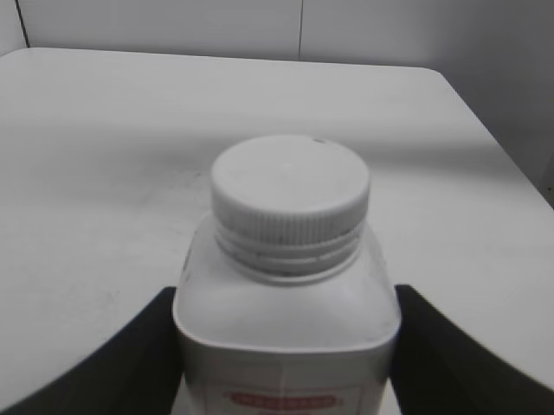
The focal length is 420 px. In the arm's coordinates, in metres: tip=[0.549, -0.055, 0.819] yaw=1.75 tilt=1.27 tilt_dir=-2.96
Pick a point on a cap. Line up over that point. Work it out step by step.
Cap: pixel (290, 186)
Spot straight below the gripper: (286, 318)
Gap right in the picture ≈ -0.001 m
Gap up in the picture ≈ 0.002 m
Picture right, in the arm's axes = (cos(yaw), sin(yaw)) = (cos(1.75), sin(1.75)) = (-0.178, 0.984)
Picture up, in the arm's axes = (-sin(yaw), cos(yaw)) = (-0.984, -0.178)
Move = gap right × picture right + gap up × picture up = -0.001 × (-0.178, 0.984) + 0.002 × (-0.984, -0.178) = (-0.002, -0.001) m
Goal = tip + move = (0.549, -0.055) + (-0.002, -0.001) = (0.547, -0.056) m
Length of the move = √((-0.002)² + (-0.001)²) = 0.002 m
Lined up before moving (within 0.02 m)? 0.002 < 0.02, so yes
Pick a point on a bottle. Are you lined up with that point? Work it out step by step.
Bottle: pixel (286, 328)
Spot straight below the gripper: (286, 318)
Gap right in the picture ≈ -0.001 m
Gap up in the picture ≈ -0.017 m
Picture right, in the arm's axes = (cos(yaw), sin(yaw)) = (cos(1.75), sin(1.75)) = (-0.178, 0.984)
Picture up, in the arm's axes = (-sin(yaw), cos(yaw)) = (-0.984, -0.178)
Move = gap right × picture right + gap up × picture up = -0.001 × (-0.178, 0.984) + (-0.017) × (-0.984, -0.178) = (0.017, 0.002) m
Goal = tip + move = (0.549, -0.055) + (0.017, 0.002) = (0.566, -0.053) m
Length of the move = √(0.017² + 0.002²) = 0.017 m
Lined up (within 0.02 m)? 0.017 < 0.02, so yes
